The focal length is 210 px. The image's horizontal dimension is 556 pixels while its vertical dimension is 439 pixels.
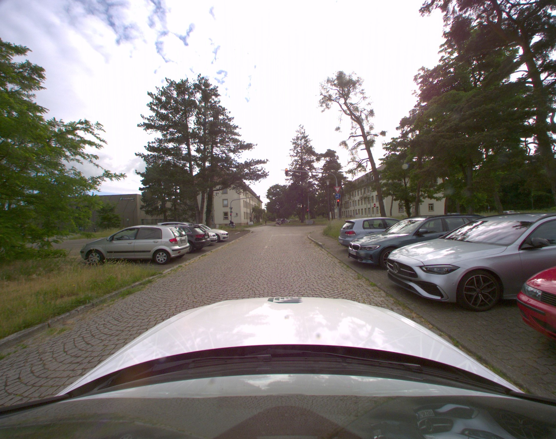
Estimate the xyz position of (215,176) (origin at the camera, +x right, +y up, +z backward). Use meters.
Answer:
(-8.01, 4.99, -25.09)

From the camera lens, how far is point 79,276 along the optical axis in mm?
5176

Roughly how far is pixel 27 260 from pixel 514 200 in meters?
118

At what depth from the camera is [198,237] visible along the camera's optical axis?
10704 millimetres

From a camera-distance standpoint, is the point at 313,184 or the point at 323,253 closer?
the point at 323,253

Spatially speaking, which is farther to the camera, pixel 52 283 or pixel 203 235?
pixel 203 235

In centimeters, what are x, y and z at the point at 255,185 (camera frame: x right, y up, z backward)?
(-352, 440, -2811)

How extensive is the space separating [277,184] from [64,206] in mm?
60245

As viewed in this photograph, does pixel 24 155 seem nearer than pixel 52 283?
No

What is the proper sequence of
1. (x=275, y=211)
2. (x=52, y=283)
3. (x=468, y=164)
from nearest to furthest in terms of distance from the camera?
(x=52, y=283) < (x=468, y=164) < (x=275, y=211)

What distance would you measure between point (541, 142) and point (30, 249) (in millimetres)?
19624

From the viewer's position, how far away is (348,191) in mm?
26195

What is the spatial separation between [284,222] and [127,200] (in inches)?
1716

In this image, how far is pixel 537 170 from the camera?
9415 millimetres

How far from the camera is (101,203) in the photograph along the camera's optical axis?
763cm

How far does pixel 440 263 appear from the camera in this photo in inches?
140

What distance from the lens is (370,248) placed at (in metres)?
6.10

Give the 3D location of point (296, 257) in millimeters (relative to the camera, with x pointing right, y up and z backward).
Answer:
(586, -1515, -8058)

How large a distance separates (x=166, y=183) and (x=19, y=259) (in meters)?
19.8

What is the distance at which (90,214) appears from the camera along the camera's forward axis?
10.3m

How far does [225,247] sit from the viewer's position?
1290cm

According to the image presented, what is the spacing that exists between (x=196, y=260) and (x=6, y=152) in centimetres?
674

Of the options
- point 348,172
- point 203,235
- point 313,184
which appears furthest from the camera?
point 313,184
